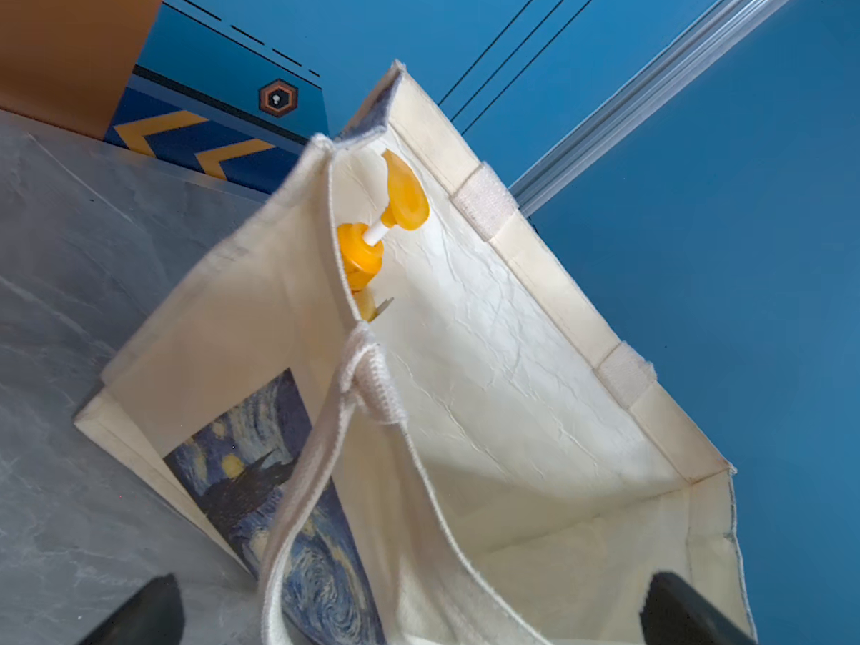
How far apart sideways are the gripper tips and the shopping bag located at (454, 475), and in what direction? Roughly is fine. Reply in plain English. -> To line the gripper up with the shopping bag located at (454, 475), it needs to move 3 cm right.
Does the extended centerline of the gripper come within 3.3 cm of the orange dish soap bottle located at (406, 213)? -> yes
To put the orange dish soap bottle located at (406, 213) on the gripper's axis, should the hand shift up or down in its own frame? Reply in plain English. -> To aim directly at the orange dish soap bottle located at (406, 213), the end effector must shift, in its own frame, up.
